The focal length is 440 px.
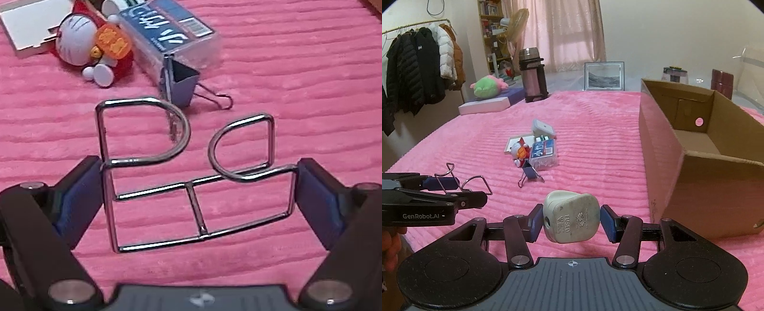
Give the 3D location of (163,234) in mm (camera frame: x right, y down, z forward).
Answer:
(-15, 43, 236)

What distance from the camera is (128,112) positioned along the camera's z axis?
29.8 centimetres

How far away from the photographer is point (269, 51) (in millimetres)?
348

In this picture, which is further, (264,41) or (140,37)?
(264,41)

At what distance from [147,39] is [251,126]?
0.326 feet

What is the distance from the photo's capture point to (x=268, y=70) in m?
0.332

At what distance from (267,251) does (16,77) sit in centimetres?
22.4

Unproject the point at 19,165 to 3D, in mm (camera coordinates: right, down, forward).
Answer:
(-107, 9, 263)

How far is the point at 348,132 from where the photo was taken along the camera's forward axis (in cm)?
28.8

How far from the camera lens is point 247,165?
0.267 meters

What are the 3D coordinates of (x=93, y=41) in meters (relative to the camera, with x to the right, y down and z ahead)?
(-0.073, -0.082, 0.311)

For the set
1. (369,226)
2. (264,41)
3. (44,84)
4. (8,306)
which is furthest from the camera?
(264,41)

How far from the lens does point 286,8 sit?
0.395 meters

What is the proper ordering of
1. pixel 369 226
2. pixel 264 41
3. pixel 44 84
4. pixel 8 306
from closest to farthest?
pixel 8 306, pixel 369 226, pixel 44 84, pixel 264 41

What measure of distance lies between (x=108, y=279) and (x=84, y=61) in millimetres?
173

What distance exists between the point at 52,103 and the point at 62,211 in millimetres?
211

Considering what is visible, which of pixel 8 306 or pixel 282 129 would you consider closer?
pixel 8 306

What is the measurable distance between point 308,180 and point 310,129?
0.165 metres

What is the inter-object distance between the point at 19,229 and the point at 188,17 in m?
0.279

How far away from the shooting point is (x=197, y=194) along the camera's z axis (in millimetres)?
254

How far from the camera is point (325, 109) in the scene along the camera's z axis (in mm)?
303

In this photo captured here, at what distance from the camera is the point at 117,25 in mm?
340
